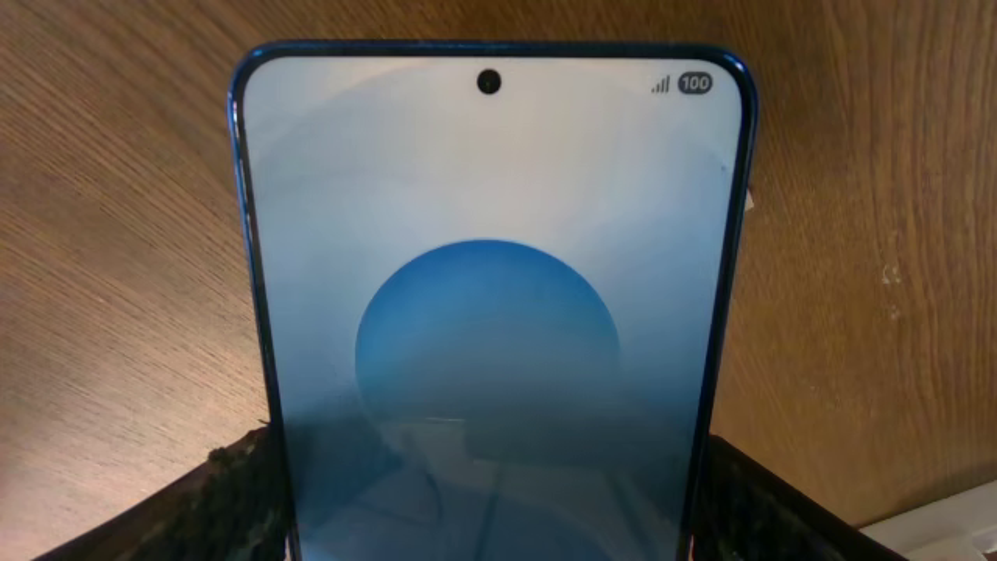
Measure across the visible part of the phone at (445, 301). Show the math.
Real span ≈ 7.3 cm
Opposite edges: (256, 301), (726, 301)
Apparent span = 726 - 256 = 470 px
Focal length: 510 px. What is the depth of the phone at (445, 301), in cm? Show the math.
Distance = focal length * real span / apparent span = 510 * 7.3 / 470 = 7.9 cm
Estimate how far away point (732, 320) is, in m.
0.213
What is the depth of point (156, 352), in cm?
18.3
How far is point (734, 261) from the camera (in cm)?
7.6
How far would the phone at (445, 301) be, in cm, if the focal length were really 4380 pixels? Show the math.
Distance = focal length * real span / apparent span = 4380 * 7.3 / 470 = 68.0 cm
